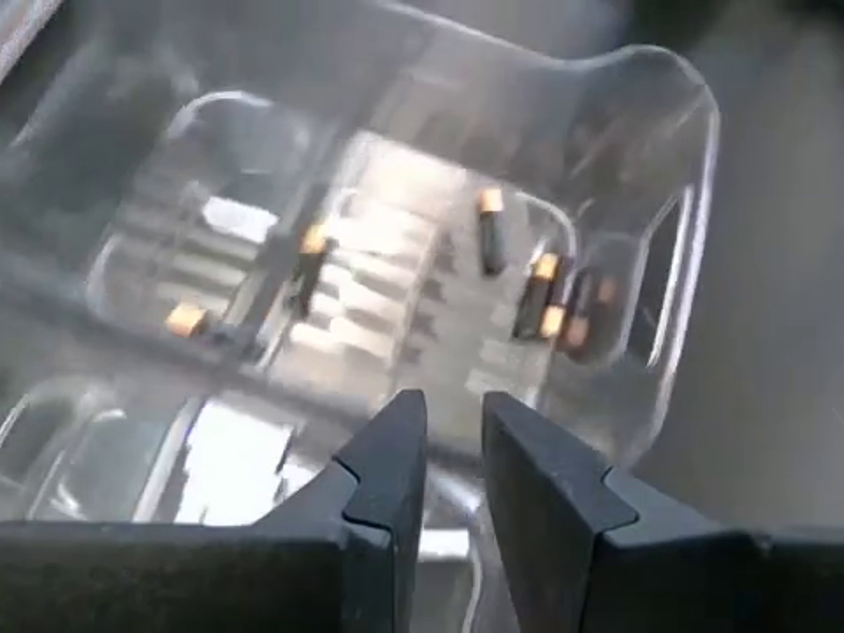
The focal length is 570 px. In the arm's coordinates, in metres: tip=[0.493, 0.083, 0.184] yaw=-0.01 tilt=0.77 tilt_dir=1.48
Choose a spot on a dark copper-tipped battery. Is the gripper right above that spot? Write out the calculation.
Dark copper-tipped battery: at (491, 199)
Going straight down, the gripper lands at: (400, 507)
Gap right in the image: about 0.047 m
Gap up in the image: about 0.154 m
Image right, in the arm's axes = (cos(yaw), sin(yaw)) = (cos(-0.01), sin(-0.01)) = (1.000, -0.010)
Image up, in the arm's axes = (-sin(yaw), cos(yaw)) = (0.010, 1.000)
Move = gap right * image right + gap up * image up = 0.047 * (1.000, -0.010) + 0.154 * (0.010, 1.000) = (0.049, 0.154) m
New position = tip + move = (0.493, 0.083) + (0.049, 0.154) = (0.542, 0.237) m
Distance to move = sqrt(0.049^2 + 0.154^2) = 0.162 m
Lined up (within 0.02 m)? 0.162 >= 0.02, so no
